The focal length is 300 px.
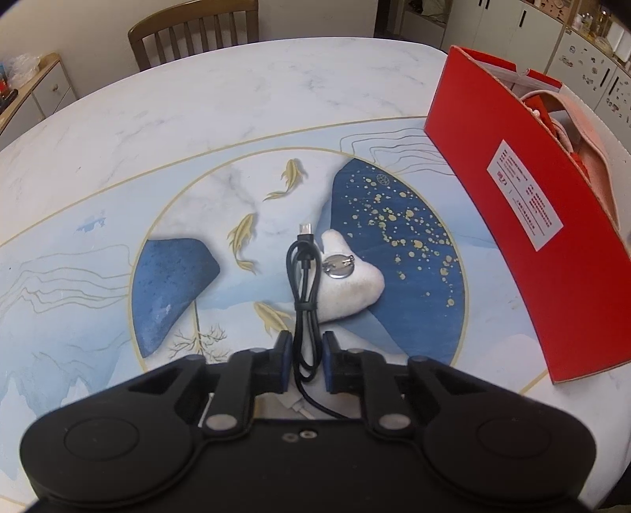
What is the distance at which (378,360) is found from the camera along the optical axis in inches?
3.72

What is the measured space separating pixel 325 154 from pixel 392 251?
0.351 feet

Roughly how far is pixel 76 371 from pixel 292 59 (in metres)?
0.441

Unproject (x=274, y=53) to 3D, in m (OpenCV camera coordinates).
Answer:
(-0.053, -0.323, 0.353)

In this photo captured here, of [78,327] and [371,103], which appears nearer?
[78,327]

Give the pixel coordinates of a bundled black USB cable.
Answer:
(303,299)

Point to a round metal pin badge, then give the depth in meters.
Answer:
(335, 269), 0.163 meters

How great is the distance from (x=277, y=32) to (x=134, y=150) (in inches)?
38.10

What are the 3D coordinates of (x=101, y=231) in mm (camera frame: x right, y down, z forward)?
(-176, -32, 201)

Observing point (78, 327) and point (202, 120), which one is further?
point (202, 120)

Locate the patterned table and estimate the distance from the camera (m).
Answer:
(236, 118), 0.268 m

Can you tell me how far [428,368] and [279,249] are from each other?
133 millimetres

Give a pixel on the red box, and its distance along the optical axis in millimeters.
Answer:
(512,220), 179 millimeters

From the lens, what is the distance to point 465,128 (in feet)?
0.661

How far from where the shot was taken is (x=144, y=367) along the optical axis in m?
0.155

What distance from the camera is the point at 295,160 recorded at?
0.237m

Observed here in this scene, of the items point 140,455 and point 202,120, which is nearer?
point 140,455

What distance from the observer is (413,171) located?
237 mm

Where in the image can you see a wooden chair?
(205, 10)

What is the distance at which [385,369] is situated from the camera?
0.088 metres

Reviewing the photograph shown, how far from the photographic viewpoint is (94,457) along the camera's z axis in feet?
0.124

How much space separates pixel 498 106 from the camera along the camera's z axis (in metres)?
0.154
